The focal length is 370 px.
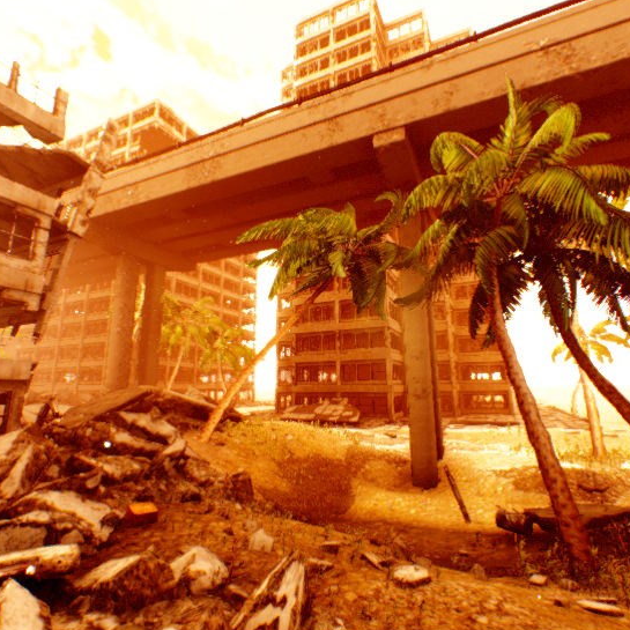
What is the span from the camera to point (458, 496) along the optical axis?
47.3 feet

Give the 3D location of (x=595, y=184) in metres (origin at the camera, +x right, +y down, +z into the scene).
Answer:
(8.04, -3.74, 10.42)

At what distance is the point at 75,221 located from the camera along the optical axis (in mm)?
14937

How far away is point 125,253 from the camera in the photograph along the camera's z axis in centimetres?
3143

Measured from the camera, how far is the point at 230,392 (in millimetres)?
15584

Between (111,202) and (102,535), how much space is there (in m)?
26.9

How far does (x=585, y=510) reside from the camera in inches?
470

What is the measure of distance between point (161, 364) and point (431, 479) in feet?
128

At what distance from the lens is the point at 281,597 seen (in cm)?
398

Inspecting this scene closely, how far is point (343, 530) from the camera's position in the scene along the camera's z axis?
12.6 metres

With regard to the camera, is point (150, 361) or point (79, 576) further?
point (150, 361)

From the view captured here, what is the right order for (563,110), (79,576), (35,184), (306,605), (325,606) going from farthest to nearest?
(35,184), (563,110), (79,576), (325,606), (306,605)

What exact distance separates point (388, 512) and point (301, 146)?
18.7 m

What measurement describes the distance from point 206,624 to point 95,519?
14.6 ft

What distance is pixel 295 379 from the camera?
37673 mm

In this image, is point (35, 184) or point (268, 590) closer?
point (268, 590)

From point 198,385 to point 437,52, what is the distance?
48.2m

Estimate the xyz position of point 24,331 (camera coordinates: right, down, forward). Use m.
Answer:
(-43.20, 2.38, 55.80)

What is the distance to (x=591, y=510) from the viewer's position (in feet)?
39.2

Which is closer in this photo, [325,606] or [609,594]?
[325,606]

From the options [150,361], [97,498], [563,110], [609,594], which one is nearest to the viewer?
[609,594]

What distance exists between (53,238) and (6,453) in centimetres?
996

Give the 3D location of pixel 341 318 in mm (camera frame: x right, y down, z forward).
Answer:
(2672, 327, 36815)
